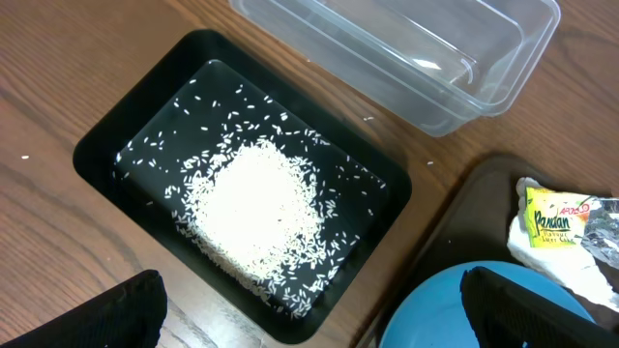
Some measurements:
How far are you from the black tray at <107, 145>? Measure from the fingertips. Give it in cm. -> 29.8
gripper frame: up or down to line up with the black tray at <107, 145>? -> down
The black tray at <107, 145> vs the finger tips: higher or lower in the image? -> higher
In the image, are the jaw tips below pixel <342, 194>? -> yes
